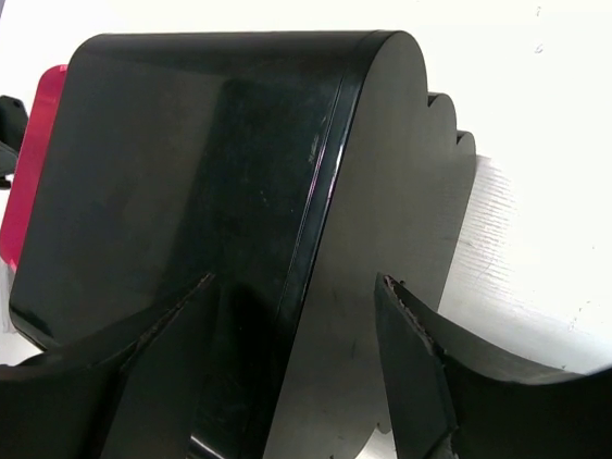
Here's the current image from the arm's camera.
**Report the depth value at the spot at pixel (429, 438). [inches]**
Depth: 3.2 in.

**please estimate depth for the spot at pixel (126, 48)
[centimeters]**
The camera is 21.6 cm from the spot at pixel (126, 48).

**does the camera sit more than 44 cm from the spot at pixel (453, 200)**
no

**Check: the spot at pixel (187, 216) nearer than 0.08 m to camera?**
no

